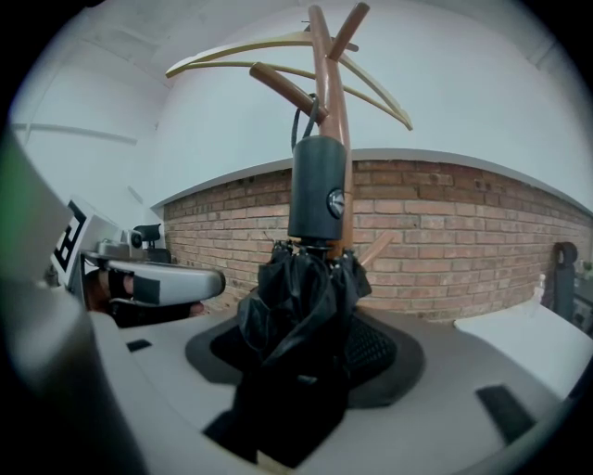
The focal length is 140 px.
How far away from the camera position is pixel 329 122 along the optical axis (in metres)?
0.119

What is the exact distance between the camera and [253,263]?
723mm

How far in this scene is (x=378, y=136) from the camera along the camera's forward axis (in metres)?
0.349

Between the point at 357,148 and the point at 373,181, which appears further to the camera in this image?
the point at 373,181

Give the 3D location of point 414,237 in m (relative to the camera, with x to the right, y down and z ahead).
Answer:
(0.447, 0.003, 0.458)

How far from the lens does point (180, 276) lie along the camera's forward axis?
0.303ft

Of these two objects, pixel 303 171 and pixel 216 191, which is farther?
pixel 216 191

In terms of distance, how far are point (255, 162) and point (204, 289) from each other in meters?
0.525

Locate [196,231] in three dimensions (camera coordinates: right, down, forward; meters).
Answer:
(-0.751, -0.036, 0.885)

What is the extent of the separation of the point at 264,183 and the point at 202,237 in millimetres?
611

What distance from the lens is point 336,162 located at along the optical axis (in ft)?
0.292

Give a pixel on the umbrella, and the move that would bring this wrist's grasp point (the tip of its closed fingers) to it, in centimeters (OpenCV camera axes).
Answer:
(301,306), offset (0.8, -1.3, -3.2)

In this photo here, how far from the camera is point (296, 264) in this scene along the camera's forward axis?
0.266 ft

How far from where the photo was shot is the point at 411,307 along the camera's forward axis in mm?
477

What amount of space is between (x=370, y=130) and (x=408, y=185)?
0.845ft

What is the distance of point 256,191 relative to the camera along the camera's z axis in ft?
2.211

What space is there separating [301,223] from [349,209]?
2.64 inches

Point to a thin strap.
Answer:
(301,117)

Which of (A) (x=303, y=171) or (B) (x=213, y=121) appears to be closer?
(A) (x=303, y=171)

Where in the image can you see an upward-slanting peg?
(282, 90)
